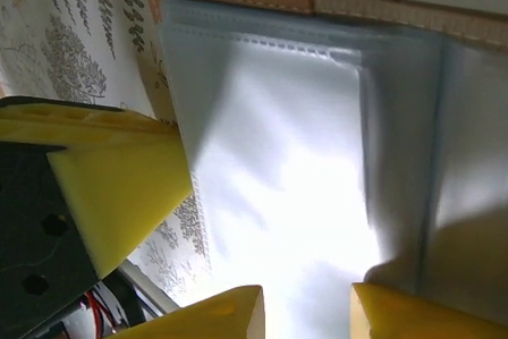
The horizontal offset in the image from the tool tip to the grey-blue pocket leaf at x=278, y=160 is 0.7 cm left.
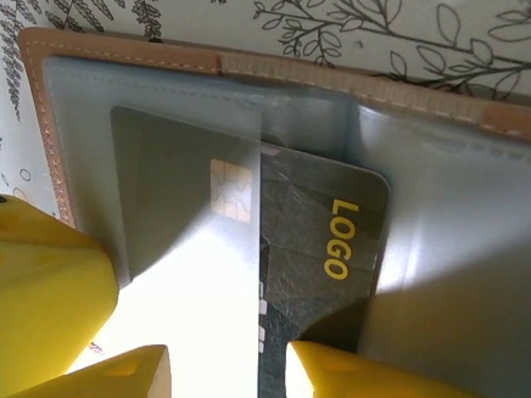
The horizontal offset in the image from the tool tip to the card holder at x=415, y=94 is 2.6 cm right.
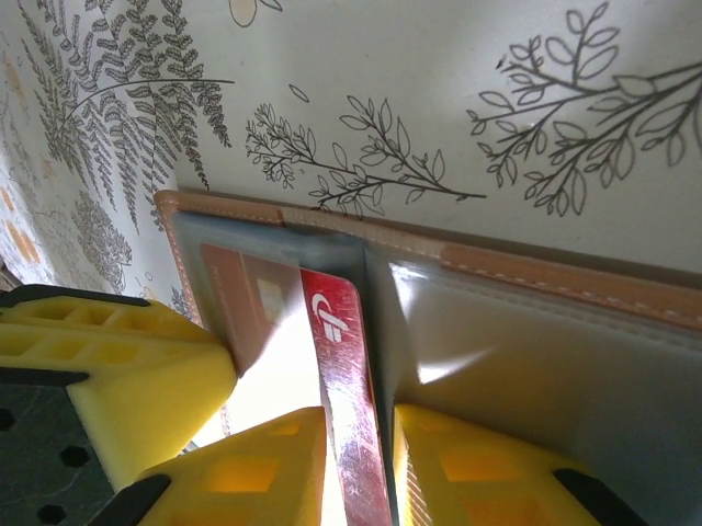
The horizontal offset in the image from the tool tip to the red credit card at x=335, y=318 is 0.5 cm left.
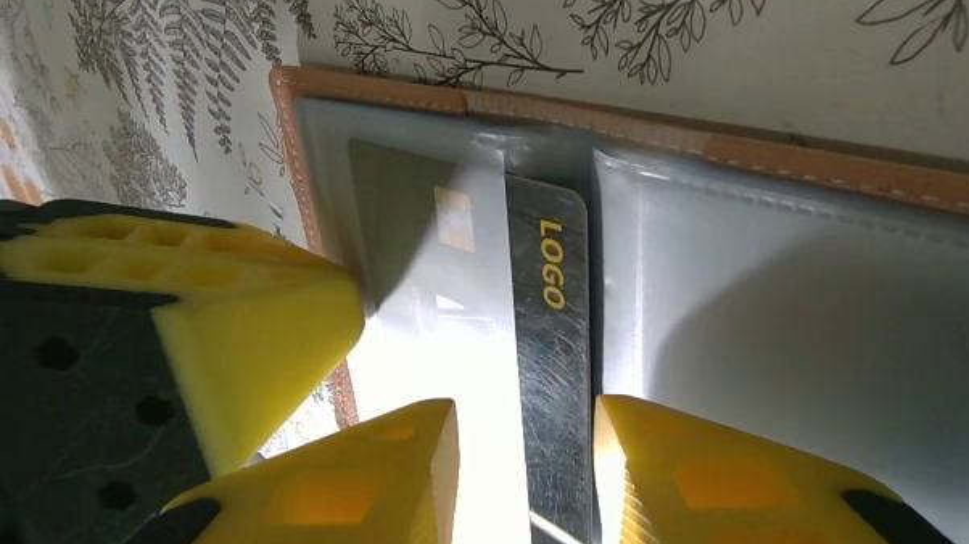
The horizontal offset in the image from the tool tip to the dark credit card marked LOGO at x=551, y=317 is 0.4 cm right.
